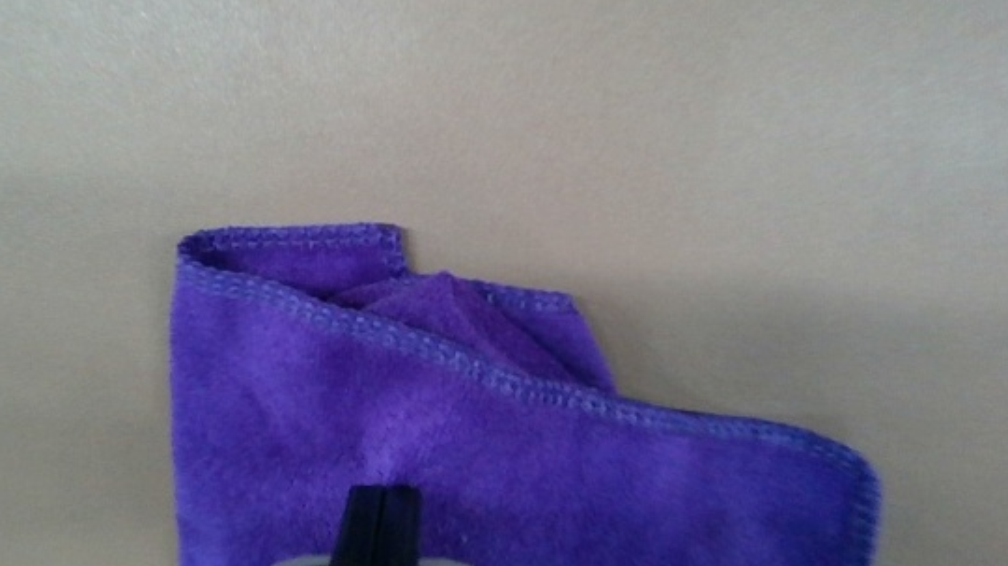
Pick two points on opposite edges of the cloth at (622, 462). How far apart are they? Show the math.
Physical size ≈ 18.0 cm
Edges: (172, 393), (878, 502)
Apparent size = sqrt((878 - 172)^2 + (502 - 393)^2) = 714 px
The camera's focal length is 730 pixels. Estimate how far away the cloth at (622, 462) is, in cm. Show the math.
Distance = focal length * physical size / apparent size = 730 * 18.0 / 714 = 18.4 cm
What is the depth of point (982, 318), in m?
0.186
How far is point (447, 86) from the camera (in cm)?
18.5
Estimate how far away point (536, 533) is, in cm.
17.1
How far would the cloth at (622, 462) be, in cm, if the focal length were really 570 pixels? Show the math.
Distance = focal length * physical size / apparent size = 570 * 18.0 / 714 = 14.4 cm
